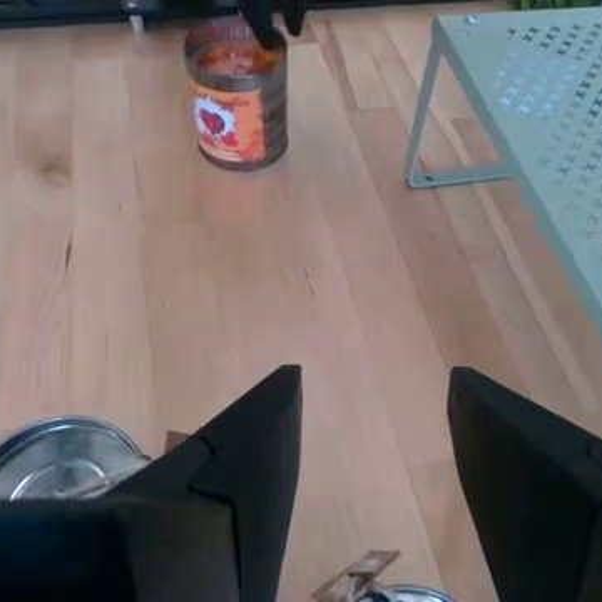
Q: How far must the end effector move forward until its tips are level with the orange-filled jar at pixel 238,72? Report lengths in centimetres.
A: 31.9 centimetres
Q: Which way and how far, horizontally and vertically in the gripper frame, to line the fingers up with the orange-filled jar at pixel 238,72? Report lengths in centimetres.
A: 7.6 centimetres to the left, then 7.1 centimetres up
